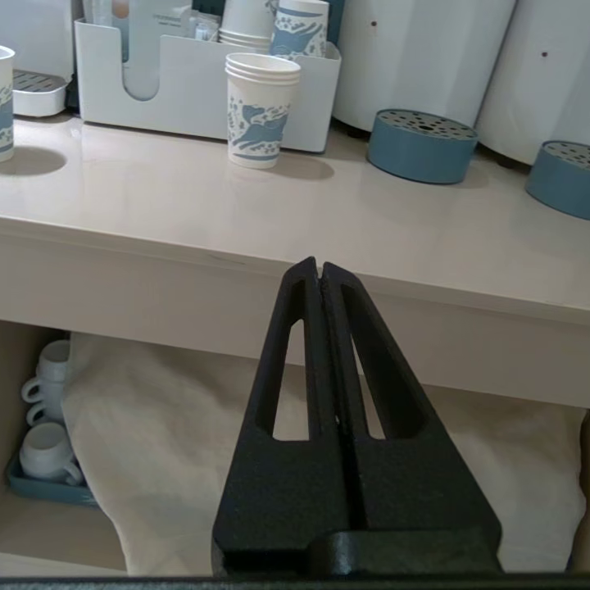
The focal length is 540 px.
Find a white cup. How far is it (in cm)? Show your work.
Location: (263, 84)
Edge pixels: (263, 55), (263, 168)
Size in the image = 168 − 55 = 113 px
Real size ≈ 11.0 cm
Distance from the camera = focal length × real size / size in the image = 540 × 11.0 / 113 = 52.6 cm
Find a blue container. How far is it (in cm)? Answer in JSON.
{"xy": [587, 181], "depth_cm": 55.3}
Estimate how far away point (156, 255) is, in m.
0.406
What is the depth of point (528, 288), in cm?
42.1
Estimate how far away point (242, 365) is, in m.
0.718
